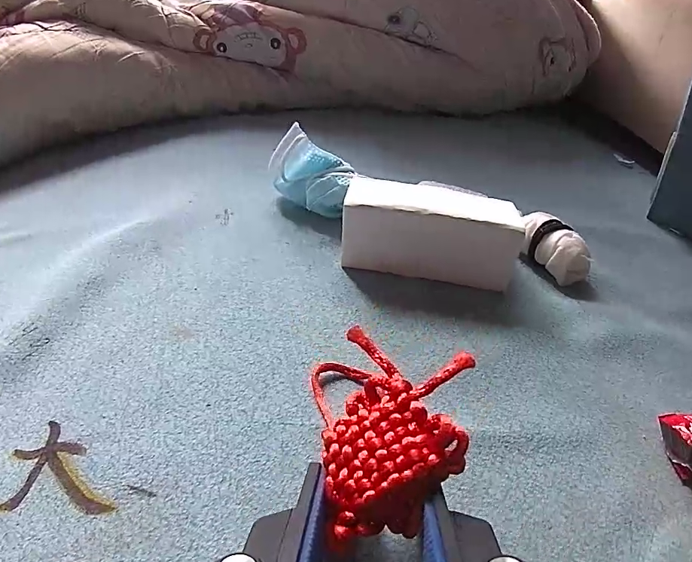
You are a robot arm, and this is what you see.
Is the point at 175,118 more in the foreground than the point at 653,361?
No
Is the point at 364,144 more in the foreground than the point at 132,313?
No
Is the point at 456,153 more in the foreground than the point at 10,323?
No
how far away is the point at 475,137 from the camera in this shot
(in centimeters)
44.5 centimeters
